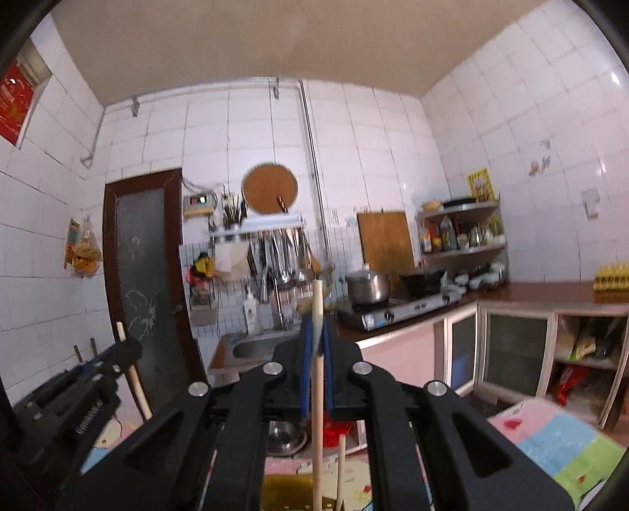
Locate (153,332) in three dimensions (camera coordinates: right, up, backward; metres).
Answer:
(-1.059, -0.490, -1.276)

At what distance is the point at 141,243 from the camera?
4.246 feet

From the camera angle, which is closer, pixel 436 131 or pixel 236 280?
pixel 236 280

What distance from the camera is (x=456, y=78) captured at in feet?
4.930

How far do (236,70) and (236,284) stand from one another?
1.633 metres

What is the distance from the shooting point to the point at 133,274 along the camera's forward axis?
4.146ft

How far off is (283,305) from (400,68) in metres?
2.190

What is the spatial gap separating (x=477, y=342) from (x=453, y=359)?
224mm

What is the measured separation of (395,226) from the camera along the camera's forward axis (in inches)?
69.06

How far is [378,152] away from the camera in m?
1.807

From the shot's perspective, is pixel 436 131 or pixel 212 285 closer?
pixel 212 285

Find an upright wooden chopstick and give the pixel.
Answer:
[317, 413]

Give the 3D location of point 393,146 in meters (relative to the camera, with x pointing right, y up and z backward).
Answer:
(0.674, 0.968, -1.863)

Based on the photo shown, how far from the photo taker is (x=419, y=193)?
6.183ft

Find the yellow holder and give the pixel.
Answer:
[287, 493]

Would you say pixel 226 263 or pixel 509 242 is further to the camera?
pixel 509 242

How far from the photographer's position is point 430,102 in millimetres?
1928

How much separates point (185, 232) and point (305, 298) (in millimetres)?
870

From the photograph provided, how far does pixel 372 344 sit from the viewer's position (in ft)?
3.323
